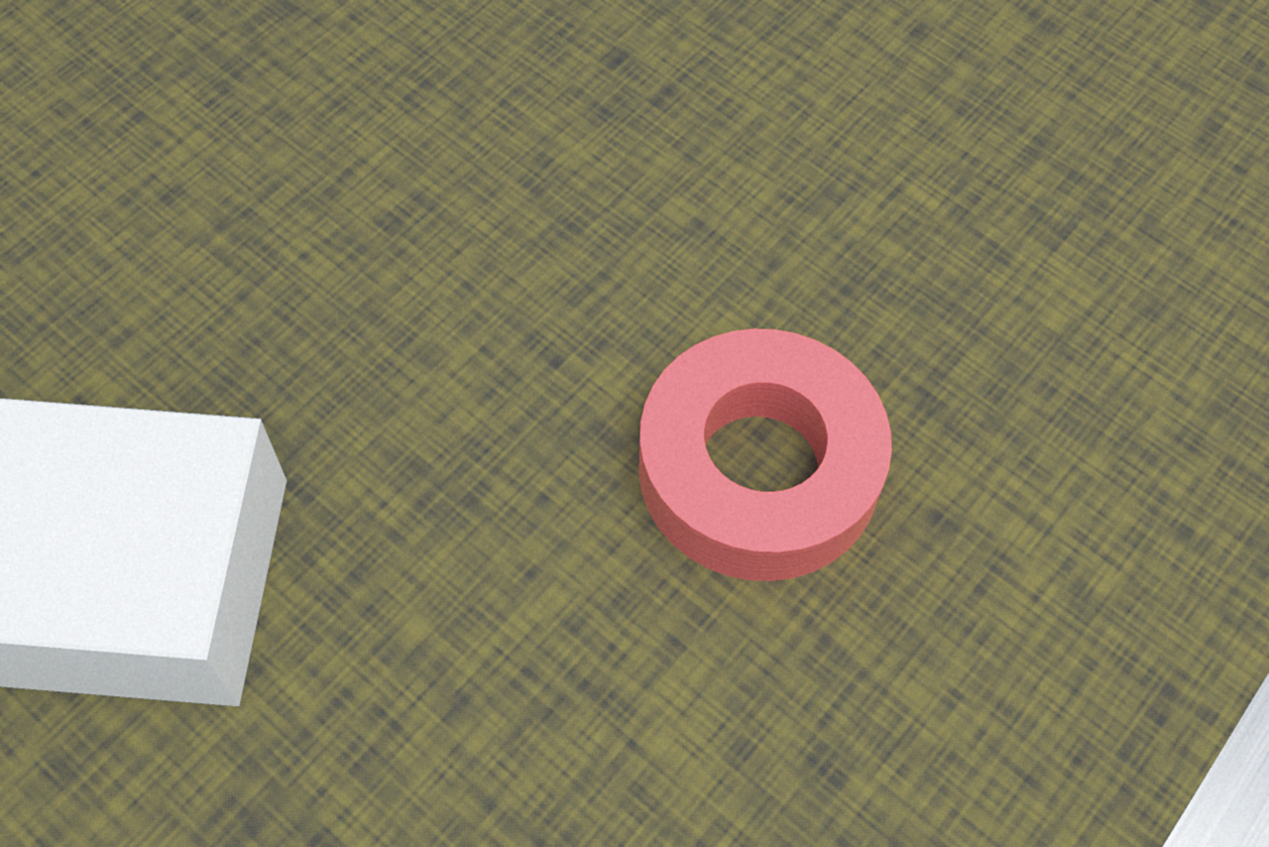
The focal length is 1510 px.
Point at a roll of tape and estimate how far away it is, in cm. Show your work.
Position in the image: (790, 397)
Edge pixels: (760, 579), (770, 329)
Span in pixels = sqrt((770 - 760)^2 + (579 - 329)^2) = 250 px
Actual span: about 6.7 cm
Depth = focal length * actual span / span in pixels = 1510 * 6.7 / 250 = 40.5 cm
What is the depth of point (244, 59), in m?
0.469
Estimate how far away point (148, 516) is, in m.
0.356
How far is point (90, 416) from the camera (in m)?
0.368
